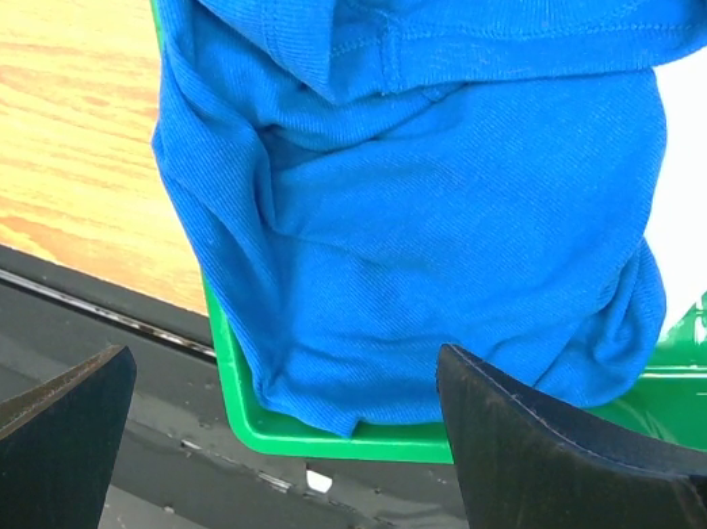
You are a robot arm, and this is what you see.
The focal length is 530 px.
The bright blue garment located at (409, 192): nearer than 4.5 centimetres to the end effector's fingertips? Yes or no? No.
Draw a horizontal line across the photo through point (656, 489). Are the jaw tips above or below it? Above.
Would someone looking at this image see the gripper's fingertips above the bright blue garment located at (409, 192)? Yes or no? No.
